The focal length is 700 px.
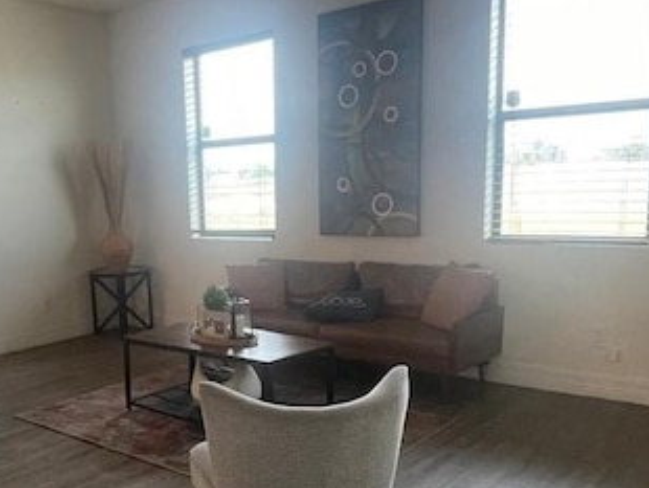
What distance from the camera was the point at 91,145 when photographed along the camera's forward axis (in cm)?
647

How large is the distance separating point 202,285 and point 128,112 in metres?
1.84

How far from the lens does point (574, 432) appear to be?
402 cm

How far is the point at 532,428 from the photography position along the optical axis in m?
4.08

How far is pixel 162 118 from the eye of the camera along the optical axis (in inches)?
255

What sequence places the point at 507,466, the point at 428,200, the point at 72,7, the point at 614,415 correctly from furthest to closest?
the point at 72,7 → the point at 428,200 → the point at 614,415 → the point at 507,466

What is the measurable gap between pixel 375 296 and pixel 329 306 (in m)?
0.37

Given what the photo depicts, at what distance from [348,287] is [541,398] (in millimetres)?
1471

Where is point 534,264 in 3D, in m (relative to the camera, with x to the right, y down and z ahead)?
(1.29, 0.16, 4.84)

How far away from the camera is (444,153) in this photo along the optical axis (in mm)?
5083

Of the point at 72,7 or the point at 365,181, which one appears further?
the point at 72,7

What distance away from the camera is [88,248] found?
21.6 ft

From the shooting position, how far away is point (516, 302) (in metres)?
4.90

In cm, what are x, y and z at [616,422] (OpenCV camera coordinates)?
(158, 100, 419)

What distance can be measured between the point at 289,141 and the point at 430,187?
1215 mm

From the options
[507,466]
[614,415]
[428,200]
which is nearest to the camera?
[507,466]

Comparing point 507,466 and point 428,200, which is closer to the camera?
point 507,466

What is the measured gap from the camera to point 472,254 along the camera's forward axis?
5.03 m

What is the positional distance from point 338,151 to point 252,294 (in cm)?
122

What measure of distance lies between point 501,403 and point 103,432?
7.93 ft

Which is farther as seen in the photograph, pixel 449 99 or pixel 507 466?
pixel 449 99

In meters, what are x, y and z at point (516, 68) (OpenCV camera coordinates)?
(1.14, -1.07, 4.89)

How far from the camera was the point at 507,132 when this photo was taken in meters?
4.94
